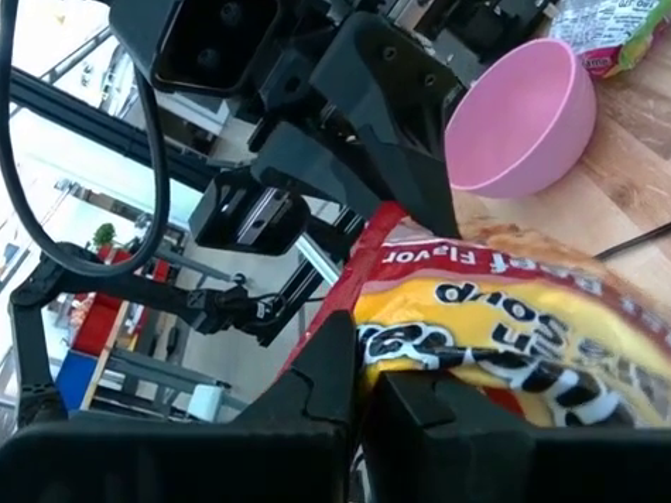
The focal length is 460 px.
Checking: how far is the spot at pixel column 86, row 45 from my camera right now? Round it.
367 centimeters.
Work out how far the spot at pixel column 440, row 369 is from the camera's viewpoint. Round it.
8 centimeters.
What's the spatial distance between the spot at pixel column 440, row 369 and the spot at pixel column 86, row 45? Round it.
450 centimeters.
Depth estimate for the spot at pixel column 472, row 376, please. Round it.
8 centimeters.
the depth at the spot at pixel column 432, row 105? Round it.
18 centimeters.
